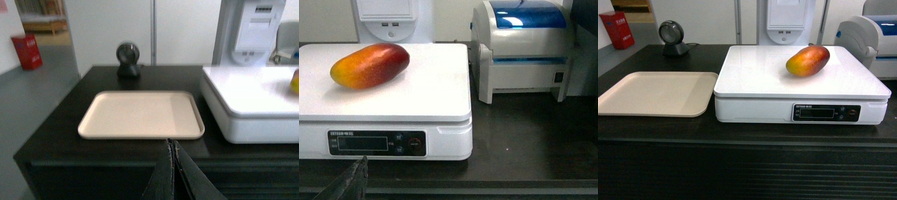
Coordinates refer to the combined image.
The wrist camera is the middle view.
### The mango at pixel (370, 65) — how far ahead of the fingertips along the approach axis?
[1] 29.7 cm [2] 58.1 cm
1

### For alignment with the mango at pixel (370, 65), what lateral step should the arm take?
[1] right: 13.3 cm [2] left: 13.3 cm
2

